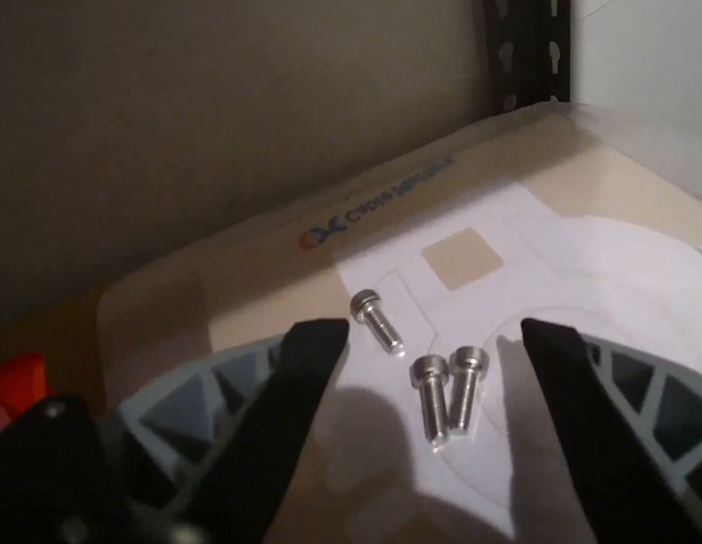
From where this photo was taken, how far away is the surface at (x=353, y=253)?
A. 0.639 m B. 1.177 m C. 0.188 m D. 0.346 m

C

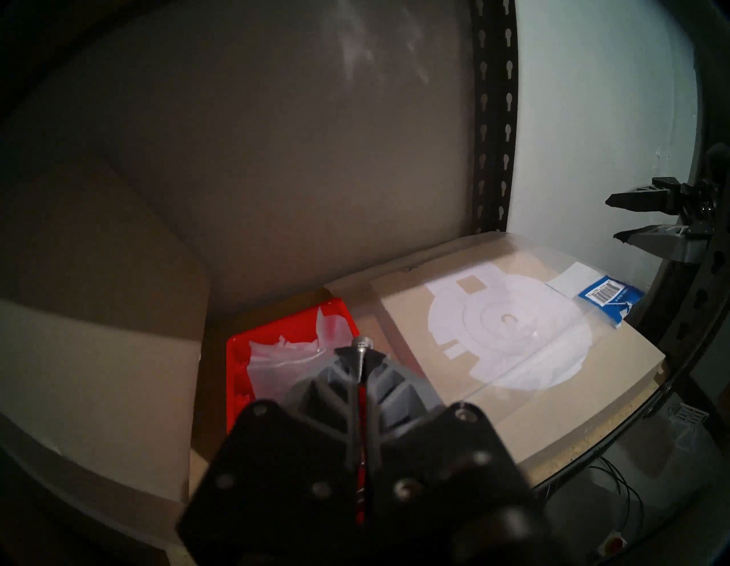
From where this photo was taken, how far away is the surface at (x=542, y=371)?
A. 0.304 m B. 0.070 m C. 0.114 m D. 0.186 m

D

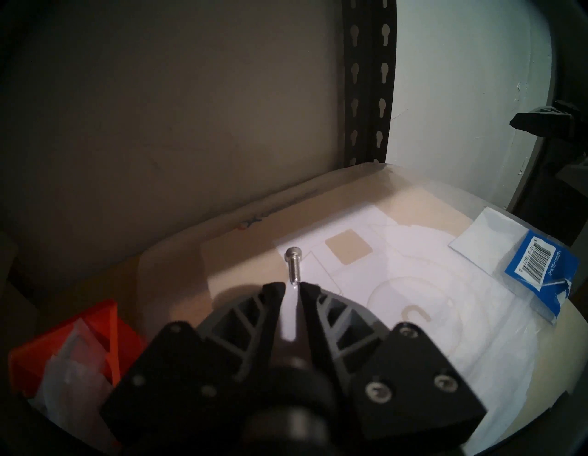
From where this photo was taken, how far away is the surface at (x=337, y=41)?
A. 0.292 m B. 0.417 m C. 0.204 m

C

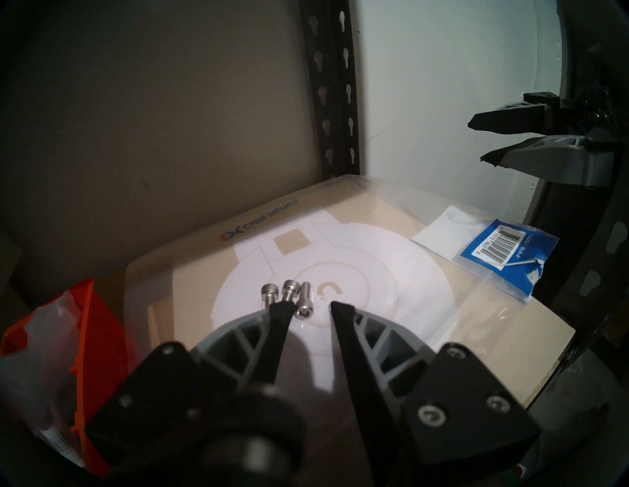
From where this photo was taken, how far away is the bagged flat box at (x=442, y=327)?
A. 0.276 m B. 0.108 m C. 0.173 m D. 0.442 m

B

